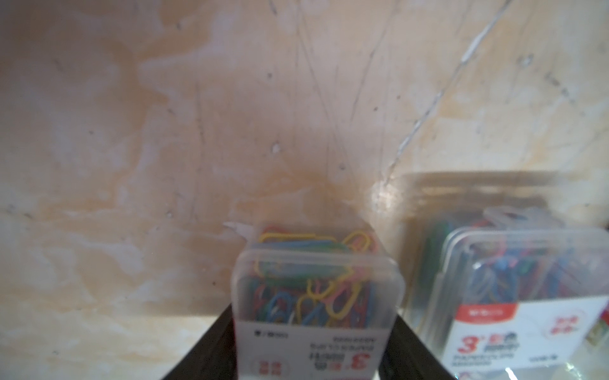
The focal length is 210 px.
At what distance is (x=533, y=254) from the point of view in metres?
0.07

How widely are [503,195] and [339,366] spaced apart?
8.4 centimetres

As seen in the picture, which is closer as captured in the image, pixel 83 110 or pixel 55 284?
pixel 83 110

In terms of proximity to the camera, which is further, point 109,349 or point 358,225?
point 109,349

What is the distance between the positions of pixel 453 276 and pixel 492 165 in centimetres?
3.9

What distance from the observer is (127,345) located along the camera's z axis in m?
0.11

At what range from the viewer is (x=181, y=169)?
0.237 ft

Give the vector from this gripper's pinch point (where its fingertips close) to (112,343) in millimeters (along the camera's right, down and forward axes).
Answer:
(-97, 22, 11)

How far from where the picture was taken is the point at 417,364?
2.40 inches

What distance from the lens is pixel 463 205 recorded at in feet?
0.26

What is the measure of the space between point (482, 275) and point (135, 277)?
129mm

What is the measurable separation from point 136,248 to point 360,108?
0.10m

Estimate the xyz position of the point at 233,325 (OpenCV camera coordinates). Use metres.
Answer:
(-0.027, 0.047, 0.078)

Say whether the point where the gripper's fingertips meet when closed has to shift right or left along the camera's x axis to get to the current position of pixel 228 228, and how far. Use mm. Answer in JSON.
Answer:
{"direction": "left", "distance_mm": 30}

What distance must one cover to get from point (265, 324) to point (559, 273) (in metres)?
0.10

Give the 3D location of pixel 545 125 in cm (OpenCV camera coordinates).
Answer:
(7.7, -1.9, 7.0)

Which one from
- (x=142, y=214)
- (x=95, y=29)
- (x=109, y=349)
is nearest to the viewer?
(x=95, y=29)

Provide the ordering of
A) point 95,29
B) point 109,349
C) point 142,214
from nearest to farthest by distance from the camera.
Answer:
1. point 95,29
2. point 142,214
3. point 109,349

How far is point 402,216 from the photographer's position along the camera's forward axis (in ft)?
0.27

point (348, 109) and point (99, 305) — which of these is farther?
point (99, 305)

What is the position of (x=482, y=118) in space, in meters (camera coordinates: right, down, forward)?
(0.056, -0.021, 0.068)

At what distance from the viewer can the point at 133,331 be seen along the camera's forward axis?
103mm

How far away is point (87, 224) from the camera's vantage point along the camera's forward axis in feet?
0.26

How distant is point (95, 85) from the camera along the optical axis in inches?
2.43

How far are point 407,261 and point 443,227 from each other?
21mm

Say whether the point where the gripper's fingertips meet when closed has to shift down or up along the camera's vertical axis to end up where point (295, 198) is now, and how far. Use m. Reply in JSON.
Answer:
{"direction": "up", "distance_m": 0.047}

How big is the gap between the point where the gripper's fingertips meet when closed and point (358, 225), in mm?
43
